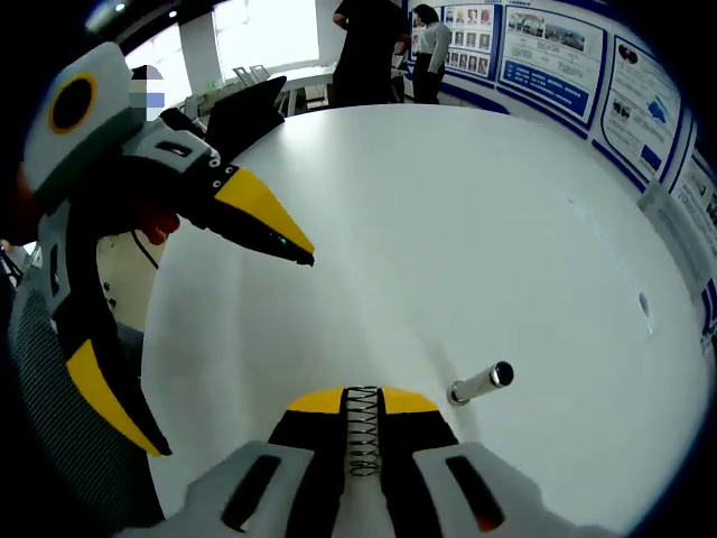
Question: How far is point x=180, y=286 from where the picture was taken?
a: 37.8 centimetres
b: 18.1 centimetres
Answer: b

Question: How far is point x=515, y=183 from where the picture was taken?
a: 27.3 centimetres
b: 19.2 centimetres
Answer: a

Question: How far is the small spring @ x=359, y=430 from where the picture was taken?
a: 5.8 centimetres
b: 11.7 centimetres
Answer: b

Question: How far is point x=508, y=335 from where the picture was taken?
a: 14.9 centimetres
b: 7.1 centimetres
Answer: a

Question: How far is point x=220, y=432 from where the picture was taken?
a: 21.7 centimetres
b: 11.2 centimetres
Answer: b

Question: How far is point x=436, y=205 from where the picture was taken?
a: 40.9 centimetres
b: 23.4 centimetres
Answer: b

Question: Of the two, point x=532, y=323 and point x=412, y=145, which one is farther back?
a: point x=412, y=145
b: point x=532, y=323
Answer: a

